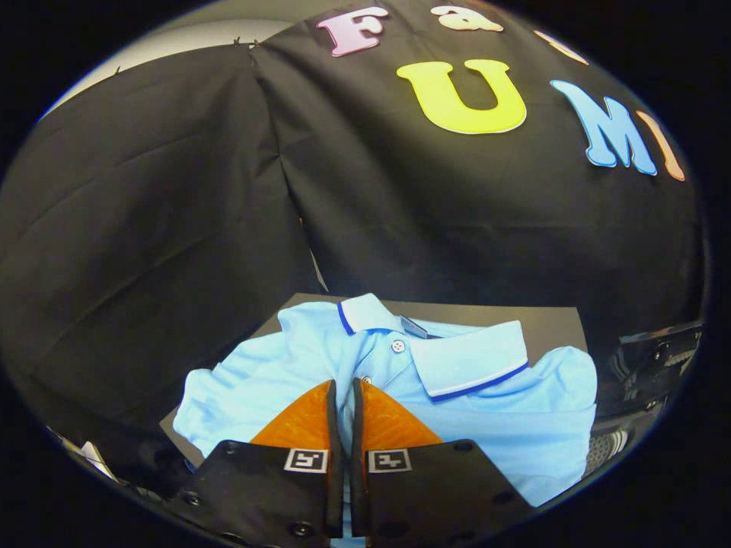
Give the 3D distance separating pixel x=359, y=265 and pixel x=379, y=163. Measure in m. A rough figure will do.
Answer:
about 0.40 metres
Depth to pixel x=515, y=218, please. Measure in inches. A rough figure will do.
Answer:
about 22 inches
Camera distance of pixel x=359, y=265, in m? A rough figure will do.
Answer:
about 0.86 metres
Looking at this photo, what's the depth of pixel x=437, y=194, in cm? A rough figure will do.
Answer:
about 64 centimetres
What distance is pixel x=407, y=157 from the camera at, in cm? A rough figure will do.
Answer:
about 62 centimetres
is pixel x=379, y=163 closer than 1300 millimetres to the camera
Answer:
yep
